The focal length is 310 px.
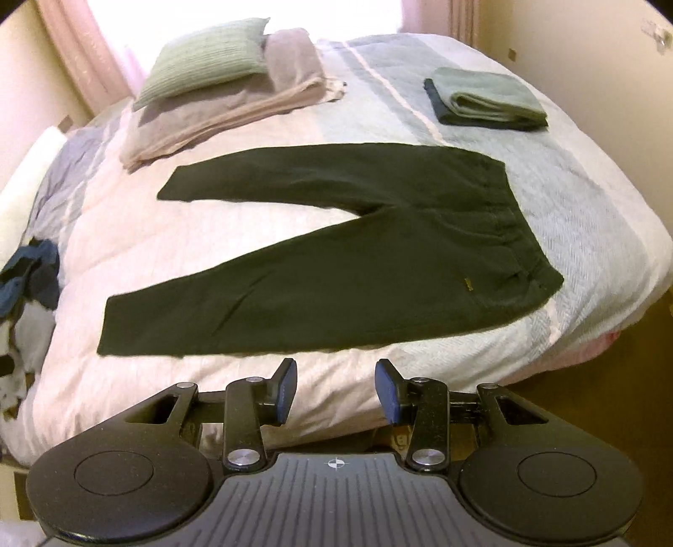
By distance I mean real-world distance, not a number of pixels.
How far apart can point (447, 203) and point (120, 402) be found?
0.686 metres

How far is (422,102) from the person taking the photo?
0.765 meters

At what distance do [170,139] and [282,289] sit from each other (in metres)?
0.702

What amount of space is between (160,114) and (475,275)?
3.232ft

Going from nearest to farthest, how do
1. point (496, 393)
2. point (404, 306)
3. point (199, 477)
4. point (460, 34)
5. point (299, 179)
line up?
point (199, 477)
point (496, 393)
point (404, 306)
point (299, 179)
point (460, 34)

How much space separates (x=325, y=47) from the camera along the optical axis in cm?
111.6

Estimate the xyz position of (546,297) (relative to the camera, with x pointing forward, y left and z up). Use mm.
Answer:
(408, -337, -12)

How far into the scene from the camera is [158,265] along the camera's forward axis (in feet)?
1.955

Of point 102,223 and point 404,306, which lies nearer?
point 404,306

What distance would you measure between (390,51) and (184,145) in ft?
2.948

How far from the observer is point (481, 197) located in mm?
528

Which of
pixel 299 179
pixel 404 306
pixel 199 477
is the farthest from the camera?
pixel 299 179

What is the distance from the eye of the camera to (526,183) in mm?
546

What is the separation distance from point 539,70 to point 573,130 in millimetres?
1323

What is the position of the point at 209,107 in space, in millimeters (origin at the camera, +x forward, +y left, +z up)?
(783, 365, 550)

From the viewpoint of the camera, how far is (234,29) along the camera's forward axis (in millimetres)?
715

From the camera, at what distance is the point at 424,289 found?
1.466ft

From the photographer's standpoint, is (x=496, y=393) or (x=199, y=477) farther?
(x=496, y=393)

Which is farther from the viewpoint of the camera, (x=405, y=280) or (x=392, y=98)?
(x=392, y=98)

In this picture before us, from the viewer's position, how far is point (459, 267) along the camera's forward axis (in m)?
0.456

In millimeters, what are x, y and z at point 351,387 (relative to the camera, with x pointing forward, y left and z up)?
(418, -29, -133)

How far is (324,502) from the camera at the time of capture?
4.7 cm

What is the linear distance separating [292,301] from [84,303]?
0.546m
